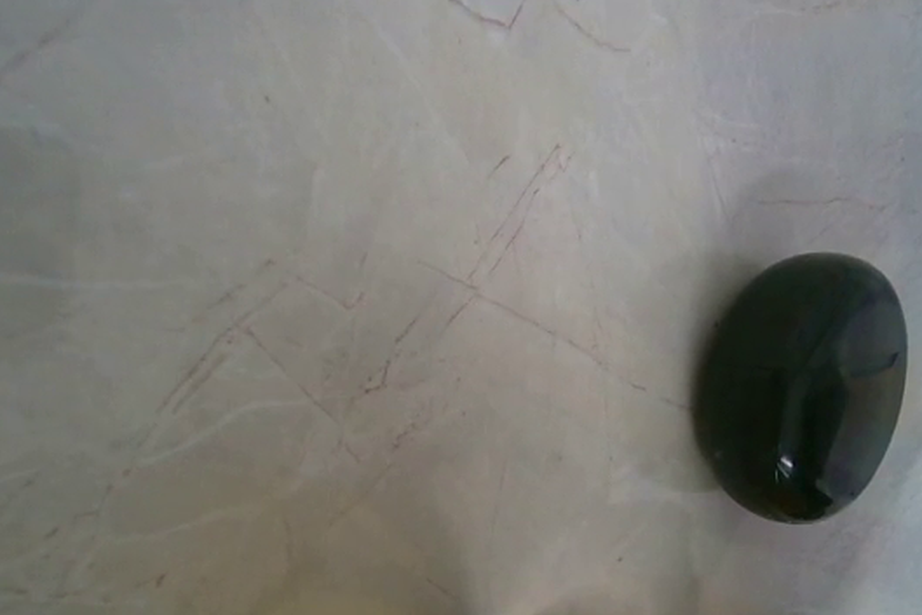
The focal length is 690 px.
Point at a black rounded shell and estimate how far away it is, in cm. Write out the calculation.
Pixel: (804, 366)
Endpoints: (759, 513), (844, 256)
Apparent size = √((844 - 759)² + (513 - 256)²) = 271 px
Real size ≈ 4.6 cm
Distance from the camera = focal length × real size / apparent size = 690 × 4.6 / 271 = 11.7 cm
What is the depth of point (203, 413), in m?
0.068
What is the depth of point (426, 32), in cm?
7.6
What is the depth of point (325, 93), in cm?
7.0
